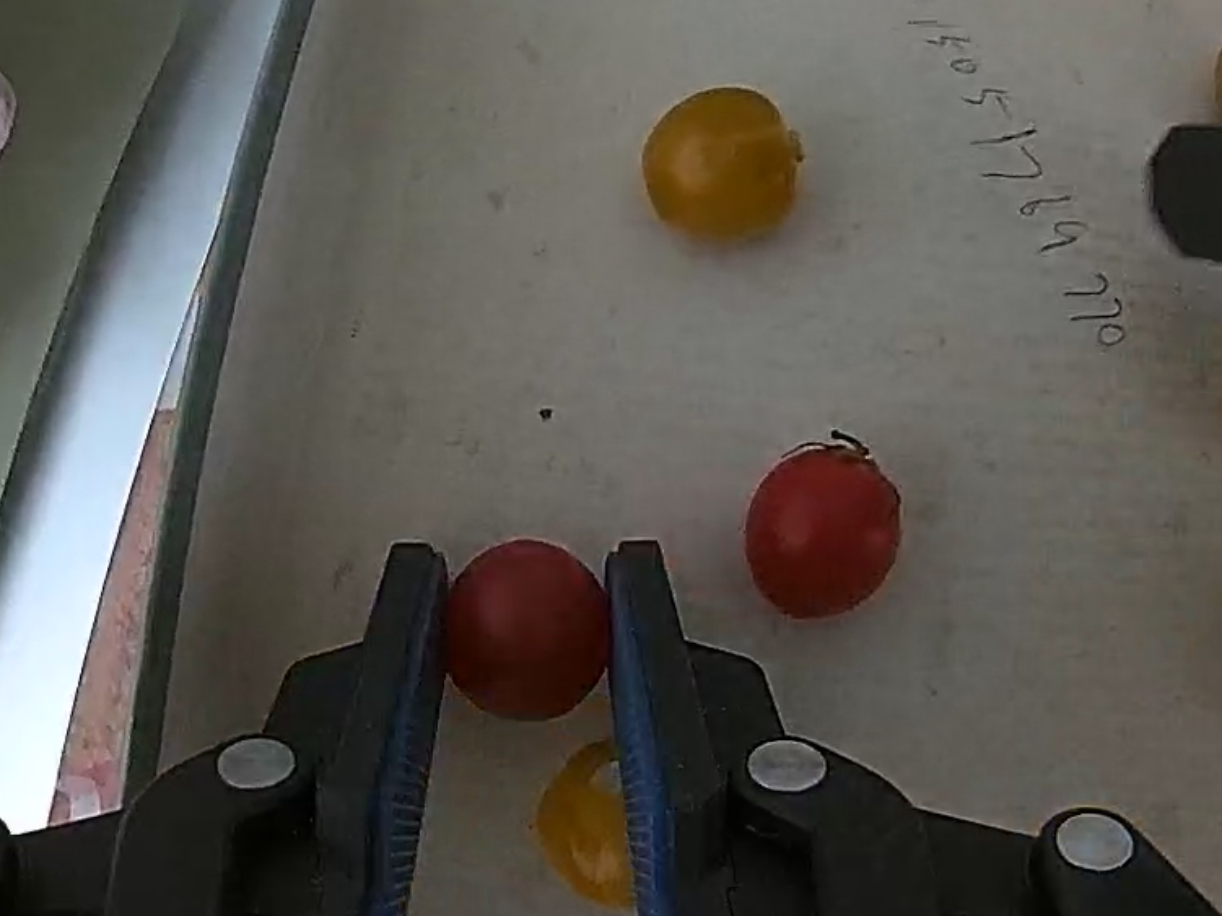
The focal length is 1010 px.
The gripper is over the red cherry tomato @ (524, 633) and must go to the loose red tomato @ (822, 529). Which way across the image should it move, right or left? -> Right.
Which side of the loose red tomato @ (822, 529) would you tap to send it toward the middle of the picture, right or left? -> Right.
